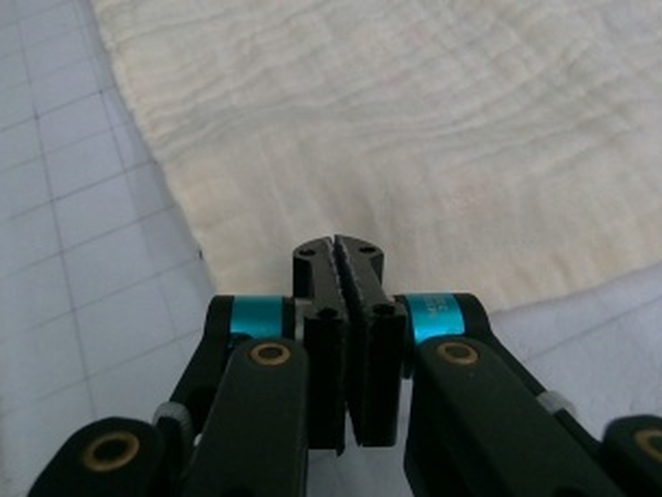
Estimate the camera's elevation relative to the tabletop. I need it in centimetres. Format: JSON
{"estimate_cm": 10.8}
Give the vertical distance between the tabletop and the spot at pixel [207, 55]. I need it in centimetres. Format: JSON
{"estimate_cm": 0.0}
